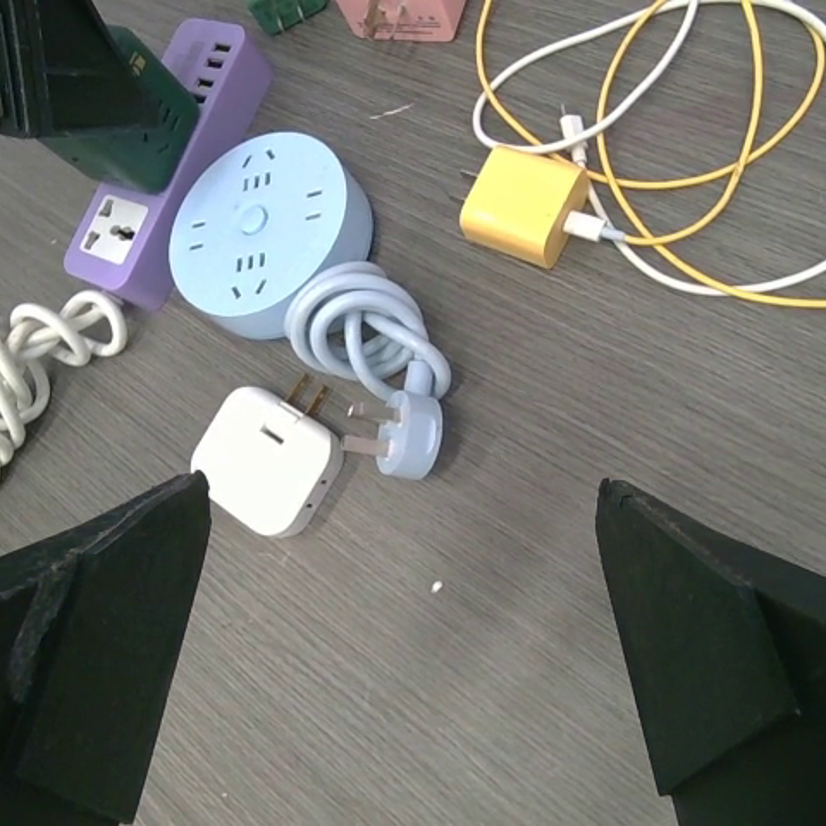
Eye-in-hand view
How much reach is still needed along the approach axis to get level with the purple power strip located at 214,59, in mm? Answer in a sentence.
Depth-wise, along the approach, the purple power strip located at 214,59 lies in front of the fingers by 292 mm.

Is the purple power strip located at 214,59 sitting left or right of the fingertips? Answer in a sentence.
From the hand's current position, the purple power strip located at 214,59 is to the left.

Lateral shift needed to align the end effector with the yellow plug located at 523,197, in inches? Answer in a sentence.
Laterally, the yellow plug located at 523,197 lies away from the gripper tips by 2.0 in right.

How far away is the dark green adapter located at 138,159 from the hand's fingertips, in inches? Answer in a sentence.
The distance separating the dark green adapter located at 138,159 from the fingertips is 10.3 in.

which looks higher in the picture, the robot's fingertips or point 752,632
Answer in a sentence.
In the picture, the robot's fingertips appear higher than point 752,632.

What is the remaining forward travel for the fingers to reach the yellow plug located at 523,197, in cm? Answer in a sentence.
The approach-axis offset between the TCP and the yellow plug located at 523,197 is 17.1 cm.

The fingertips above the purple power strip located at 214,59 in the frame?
No.

